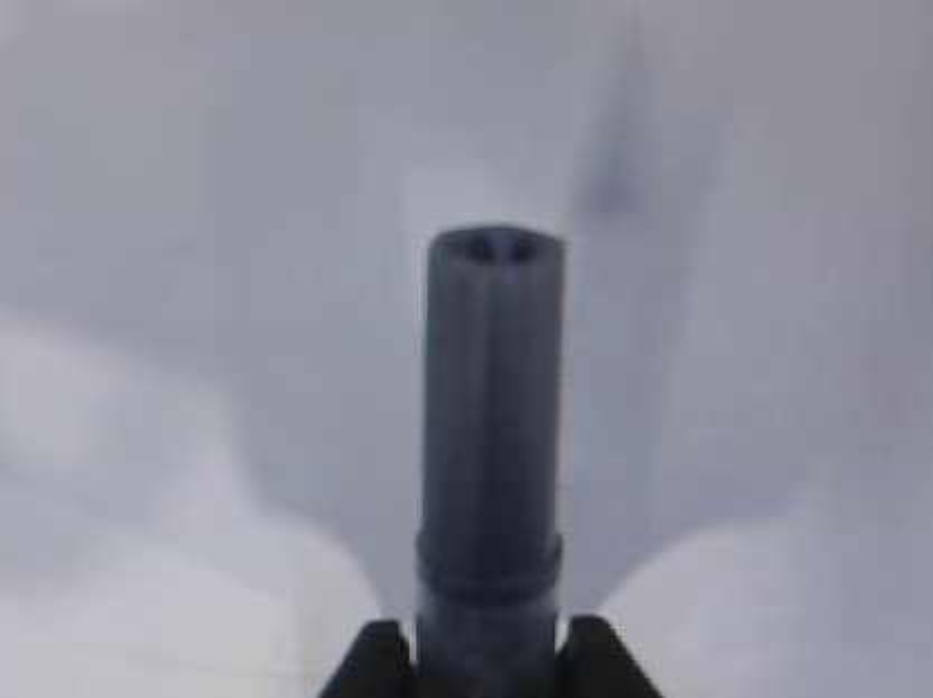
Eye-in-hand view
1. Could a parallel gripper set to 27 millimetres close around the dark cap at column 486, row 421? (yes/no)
Yes
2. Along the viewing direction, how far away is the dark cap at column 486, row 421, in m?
0.096
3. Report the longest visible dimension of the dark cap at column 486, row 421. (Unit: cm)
3.5
